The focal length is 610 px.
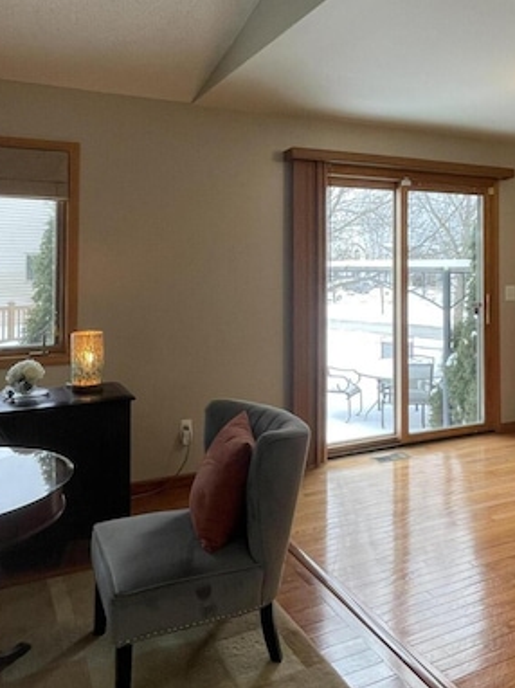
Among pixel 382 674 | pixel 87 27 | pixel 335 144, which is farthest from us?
pixel 335 144

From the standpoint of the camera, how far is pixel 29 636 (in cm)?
263

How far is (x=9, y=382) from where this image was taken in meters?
3.28

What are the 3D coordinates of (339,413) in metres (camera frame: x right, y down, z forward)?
(0.65, 0.46, 4.64)

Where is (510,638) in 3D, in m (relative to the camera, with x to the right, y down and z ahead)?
(0.98, 1.07, 2.40)

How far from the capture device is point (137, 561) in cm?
221

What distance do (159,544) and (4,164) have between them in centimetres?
228

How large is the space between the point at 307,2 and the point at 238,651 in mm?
2474

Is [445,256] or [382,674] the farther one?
[445,256]

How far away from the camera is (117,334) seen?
3807 mm

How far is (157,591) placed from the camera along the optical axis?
2.15m

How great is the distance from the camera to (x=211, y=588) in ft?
7.25

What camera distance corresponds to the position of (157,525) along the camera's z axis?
95.5 inches

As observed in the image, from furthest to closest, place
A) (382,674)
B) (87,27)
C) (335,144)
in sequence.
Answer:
(335,144) > (87,27) > (382,674)

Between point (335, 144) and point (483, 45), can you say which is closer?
point (483, 45)

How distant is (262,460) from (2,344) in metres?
2.08

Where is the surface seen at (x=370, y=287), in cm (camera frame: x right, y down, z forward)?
(88, -47, 451)

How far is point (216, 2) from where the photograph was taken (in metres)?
2.63

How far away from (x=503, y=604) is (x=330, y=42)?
2.53 metres

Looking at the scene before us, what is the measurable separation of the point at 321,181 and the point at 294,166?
0.72 feet

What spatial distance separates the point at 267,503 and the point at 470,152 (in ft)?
11.9

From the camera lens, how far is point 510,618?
2.53m

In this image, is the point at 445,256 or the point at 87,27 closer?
the point at 87,27
